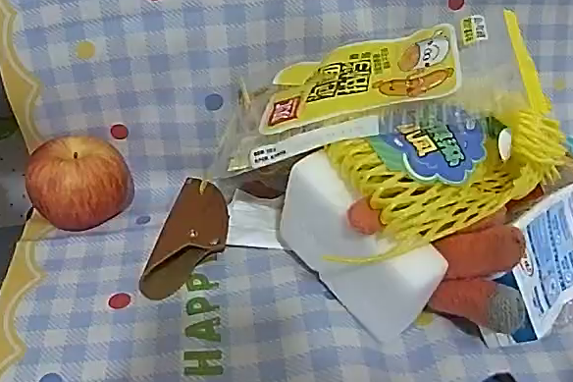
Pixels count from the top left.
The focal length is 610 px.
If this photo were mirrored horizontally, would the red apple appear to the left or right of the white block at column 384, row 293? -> right
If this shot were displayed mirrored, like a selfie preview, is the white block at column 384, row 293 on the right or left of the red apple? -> left
